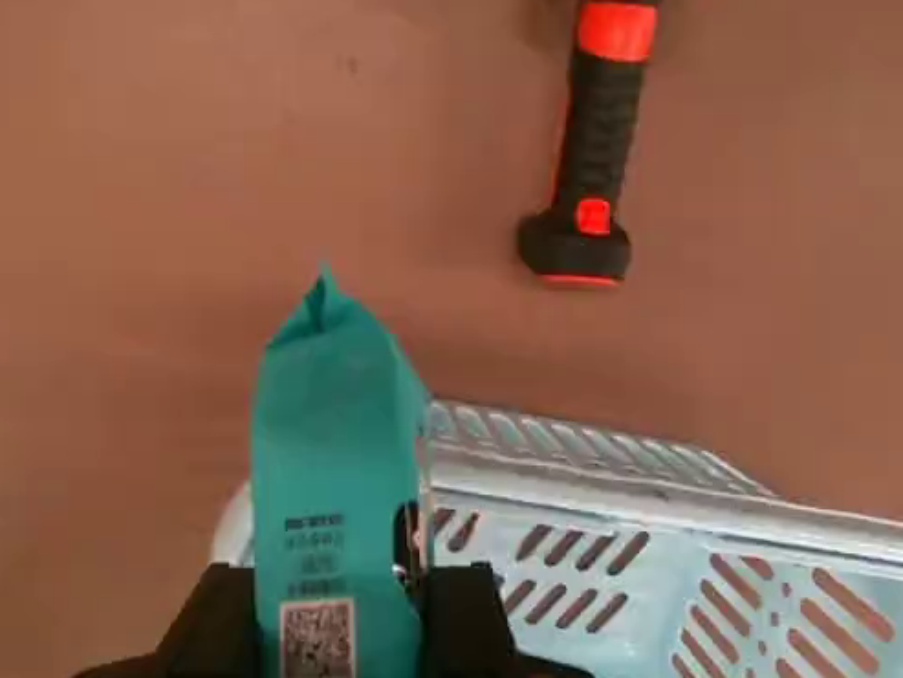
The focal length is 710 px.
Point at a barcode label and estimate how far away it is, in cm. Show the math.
Position in the image: (319, 647)
Edges: (281, 641), (354, 641)
Size in pixels = 354 - 281 = 73 px
Real size ≈ 1.2 cm
Distance = focal length * real size / size in pixels = 710 * 1.2 / 73 = 11.7 cm
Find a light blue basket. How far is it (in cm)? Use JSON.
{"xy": [656, 572], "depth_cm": 47.2}
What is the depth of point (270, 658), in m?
0.11
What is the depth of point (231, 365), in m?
0.41
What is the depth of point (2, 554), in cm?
44.2
